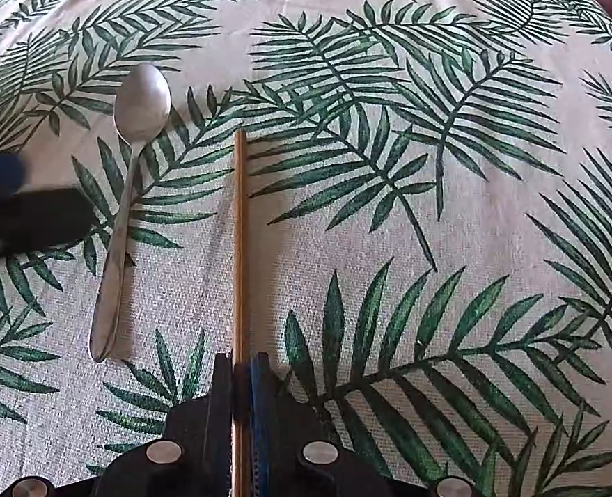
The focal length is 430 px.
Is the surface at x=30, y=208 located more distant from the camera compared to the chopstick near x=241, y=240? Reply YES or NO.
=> NO.
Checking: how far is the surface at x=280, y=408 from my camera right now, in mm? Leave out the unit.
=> 96
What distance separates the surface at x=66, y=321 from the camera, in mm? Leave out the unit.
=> 135
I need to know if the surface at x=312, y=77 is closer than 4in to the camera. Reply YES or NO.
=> NO.
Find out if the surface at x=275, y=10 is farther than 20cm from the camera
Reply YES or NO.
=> YES.
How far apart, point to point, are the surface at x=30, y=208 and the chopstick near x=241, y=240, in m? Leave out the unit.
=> 0.074
